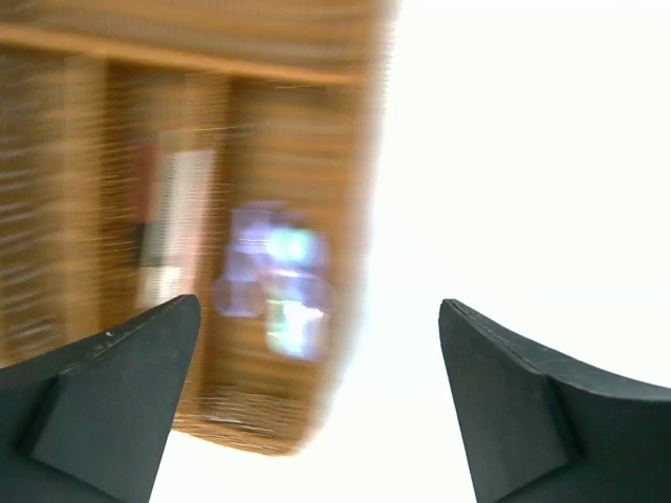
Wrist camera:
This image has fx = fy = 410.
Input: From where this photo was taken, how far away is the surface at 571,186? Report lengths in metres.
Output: It's about 0.273 metres away.
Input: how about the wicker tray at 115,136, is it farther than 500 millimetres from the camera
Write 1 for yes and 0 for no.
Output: 0
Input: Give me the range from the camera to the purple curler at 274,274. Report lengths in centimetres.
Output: Estimated at 31.5 centimetres.
